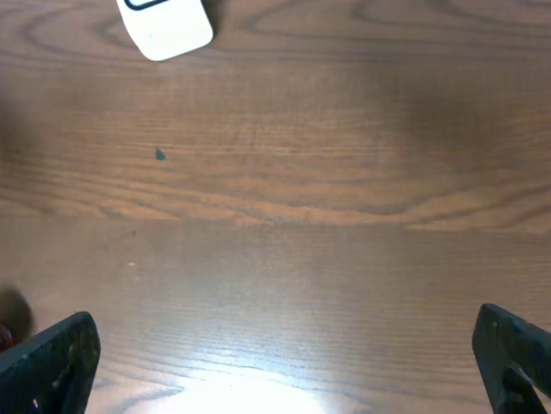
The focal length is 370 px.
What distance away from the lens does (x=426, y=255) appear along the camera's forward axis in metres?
0.381

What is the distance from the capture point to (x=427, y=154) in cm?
39.7

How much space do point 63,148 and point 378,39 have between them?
403 millimetres

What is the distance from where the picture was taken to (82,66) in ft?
1.573

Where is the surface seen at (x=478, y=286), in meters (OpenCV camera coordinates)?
(0.202, 0.080, 0.368)

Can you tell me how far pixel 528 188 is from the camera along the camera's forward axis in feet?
1.236

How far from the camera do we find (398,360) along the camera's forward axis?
0.368 m

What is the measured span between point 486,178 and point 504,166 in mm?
23

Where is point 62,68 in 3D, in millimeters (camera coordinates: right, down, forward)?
(-277, -180, 483)

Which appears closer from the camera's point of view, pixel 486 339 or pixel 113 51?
pixel 486 339

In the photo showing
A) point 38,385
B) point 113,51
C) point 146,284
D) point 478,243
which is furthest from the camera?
point 113,51

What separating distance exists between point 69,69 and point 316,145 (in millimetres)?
338

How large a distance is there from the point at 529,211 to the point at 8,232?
0.591 metres

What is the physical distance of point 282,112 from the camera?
429 millimetres

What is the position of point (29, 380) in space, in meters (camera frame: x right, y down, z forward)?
(-0.046, 0.032, 0.069)

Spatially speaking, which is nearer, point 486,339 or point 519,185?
point 486,339

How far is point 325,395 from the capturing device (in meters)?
0.373

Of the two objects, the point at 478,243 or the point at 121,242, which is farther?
the point at 121,242

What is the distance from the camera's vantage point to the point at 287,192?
41.3cm

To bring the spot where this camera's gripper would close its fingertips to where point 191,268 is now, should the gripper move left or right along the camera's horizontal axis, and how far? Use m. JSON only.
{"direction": "left", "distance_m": 0.094}

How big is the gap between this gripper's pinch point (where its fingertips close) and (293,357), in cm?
31.3

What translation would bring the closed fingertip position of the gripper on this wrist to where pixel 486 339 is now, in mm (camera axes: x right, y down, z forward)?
(50, -3, -6)

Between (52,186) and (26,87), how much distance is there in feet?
0.472

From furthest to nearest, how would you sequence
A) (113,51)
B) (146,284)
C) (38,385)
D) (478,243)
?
(113,51), (146,284), (478,243), (38,385)

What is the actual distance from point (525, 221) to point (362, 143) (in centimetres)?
18.3

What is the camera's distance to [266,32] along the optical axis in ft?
1.473

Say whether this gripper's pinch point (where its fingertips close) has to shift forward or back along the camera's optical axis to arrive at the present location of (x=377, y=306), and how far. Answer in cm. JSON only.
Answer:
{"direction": "forward", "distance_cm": 28.5}
